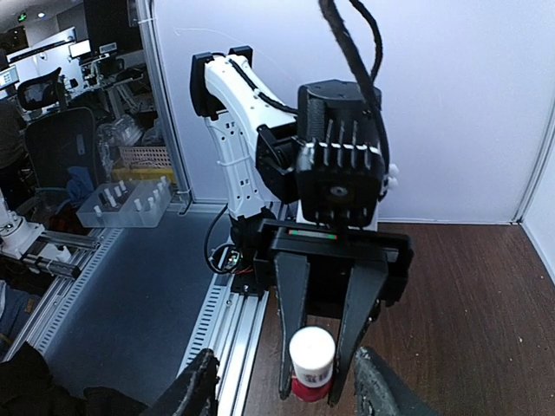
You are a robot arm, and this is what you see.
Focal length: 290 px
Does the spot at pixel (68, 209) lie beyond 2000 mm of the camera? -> No
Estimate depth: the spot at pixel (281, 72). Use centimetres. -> 60 cm
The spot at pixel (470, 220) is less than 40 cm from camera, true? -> No
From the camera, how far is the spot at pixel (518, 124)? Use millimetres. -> 561 mm
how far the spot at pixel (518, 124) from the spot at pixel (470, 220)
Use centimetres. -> 32 cm
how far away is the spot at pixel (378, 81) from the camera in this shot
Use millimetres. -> 581 mm
